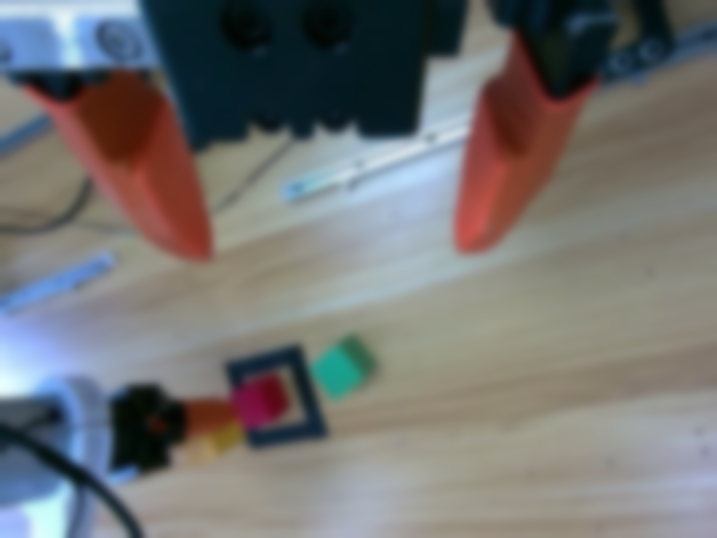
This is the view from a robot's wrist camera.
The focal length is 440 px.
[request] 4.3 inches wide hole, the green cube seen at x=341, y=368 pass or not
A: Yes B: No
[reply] A: Yes
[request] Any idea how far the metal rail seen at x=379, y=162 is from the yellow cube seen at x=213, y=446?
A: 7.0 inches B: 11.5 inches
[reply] B: 11.5 inches
